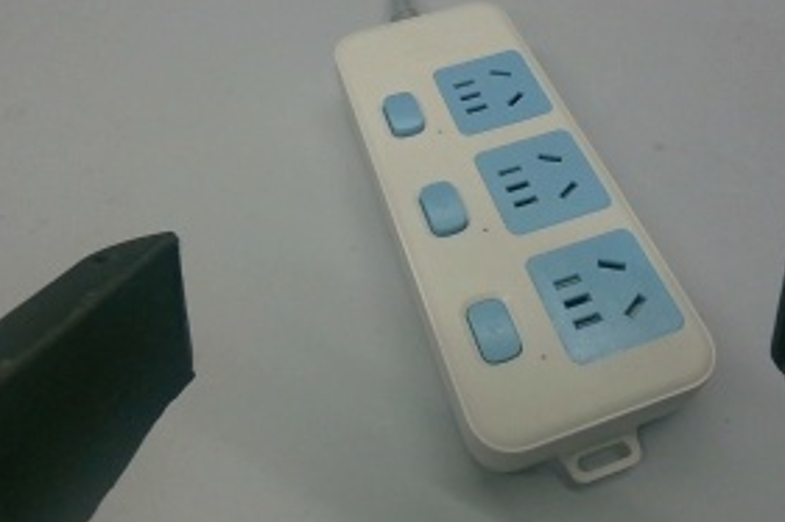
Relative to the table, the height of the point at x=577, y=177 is 30 millimetres.
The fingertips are 89 millimetres off the table.
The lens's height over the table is 186 millimetres.
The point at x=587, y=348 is 29 millimetres above the table.
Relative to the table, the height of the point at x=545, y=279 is 29 millimetres.
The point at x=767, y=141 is 0 millimetres above the table.
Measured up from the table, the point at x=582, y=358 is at 29 millimetres.
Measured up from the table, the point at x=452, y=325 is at 28 millimetres.
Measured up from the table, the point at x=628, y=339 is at 29 millimetres.
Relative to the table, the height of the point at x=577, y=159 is 30 millimetres.
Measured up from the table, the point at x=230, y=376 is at 0 millimetres.
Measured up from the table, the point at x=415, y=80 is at 29 millimetres.
